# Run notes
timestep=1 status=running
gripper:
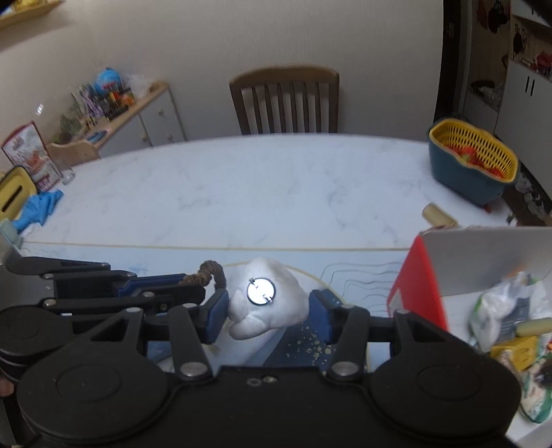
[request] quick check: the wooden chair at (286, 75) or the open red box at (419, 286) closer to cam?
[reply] The open red box.
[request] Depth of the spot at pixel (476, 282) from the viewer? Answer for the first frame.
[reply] 211mm.
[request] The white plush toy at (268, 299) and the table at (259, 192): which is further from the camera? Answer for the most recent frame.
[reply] The table.
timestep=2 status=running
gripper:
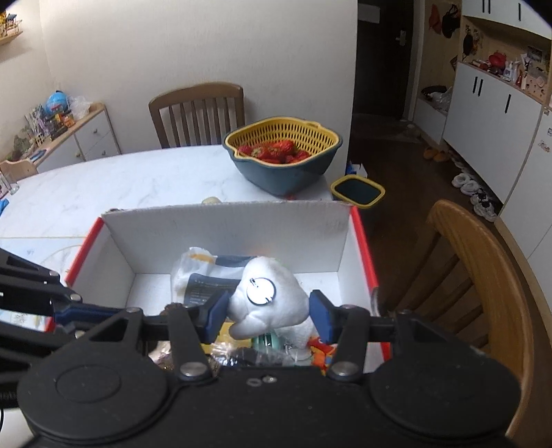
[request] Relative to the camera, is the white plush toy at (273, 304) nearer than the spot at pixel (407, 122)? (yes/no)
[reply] Yes.
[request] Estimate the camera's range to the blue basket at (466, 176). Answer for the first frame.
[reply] 294mm.
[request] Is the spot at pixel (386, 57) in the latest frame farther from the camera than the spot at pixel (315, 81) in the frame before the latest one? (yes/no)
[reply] Yes.
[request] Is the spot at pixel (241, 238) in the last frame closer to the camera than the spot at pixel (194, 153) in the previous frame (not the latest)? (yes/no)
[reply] Yes.
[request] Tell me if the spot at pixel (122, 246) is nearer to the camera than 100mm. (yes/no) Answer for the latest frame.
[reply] No.
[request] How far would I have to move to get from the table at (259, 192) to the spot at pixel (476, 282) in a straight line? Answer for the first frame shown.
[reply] 330mm.
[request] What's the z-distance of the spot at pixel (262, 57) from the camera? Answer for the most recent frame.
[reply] 963mm.
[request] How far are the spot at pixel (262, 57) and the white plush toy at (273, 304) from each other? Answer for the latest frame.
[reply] 1181mm.
